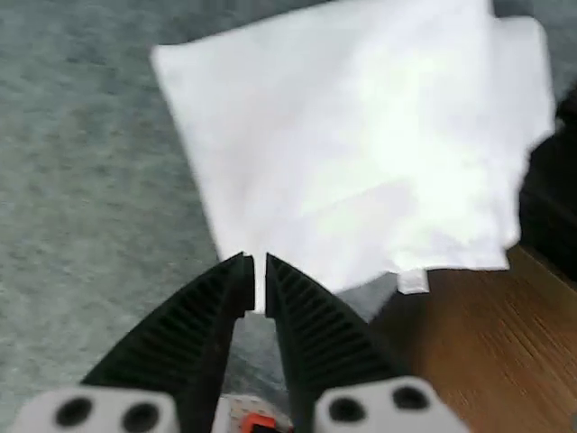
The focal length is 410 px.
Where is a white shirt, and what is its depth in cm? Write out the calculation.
Pixel: (361, 145)
Opposite edges: (193, 175), (553, 111)
Span in the image = sqrt((553 - 193)^2 + (175 - 111)^2) = 366 px
Real span: about 18.5 cm
Distance from the camera = focal length * real span / span in the image = 410 * 18.5 / 366 = 20.7 cm
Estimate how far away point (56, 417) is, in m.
0.071
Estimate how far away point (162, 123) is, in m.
0.214
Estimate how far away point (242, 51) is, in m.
0.194
